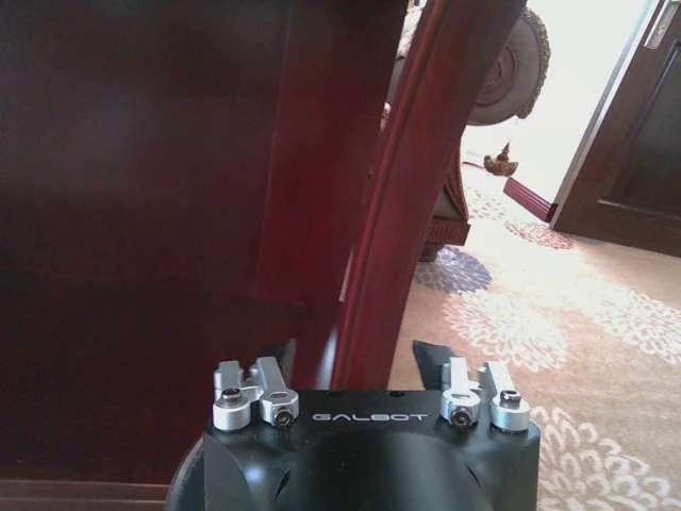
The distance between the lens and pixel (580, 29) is 1858 millimetres.
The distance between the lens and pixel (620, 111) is 1675 millimetres.
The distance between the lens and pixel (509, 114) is 1153 millimetres.
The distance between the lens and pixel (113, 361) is 667 millimetres.
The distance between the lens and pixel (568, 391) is 910 millimetres.
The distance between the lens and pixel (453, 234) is 1251 millimetres.
